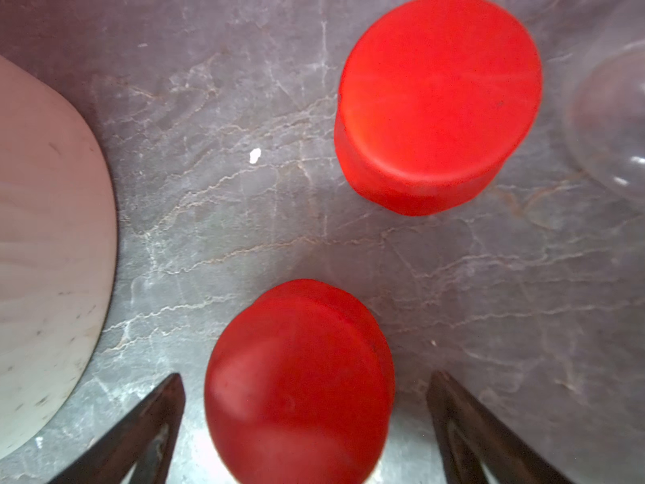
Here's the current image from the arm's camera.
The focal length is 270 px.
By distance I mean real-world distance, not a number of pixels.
- How far off is pixel x=193, y=97 from pixel x=512, y=304?
- 174 mm.
- How far off is pixel x=489, y=247 from pixel x=217, y=289?
- 121 mm.
- How far off is pixel x=110, y=299 from pixel x=266, y=409?
- 109 mm.
- Relative to the camera, is pixel x=489, y=247 nearer than pixel x=266, y=409?
- No.
- Estimate the distance between the camera and pixel x=193, y=97.
- 140 mm.
- distance from camera to pixel x=220, y=105?
- 137 mm.
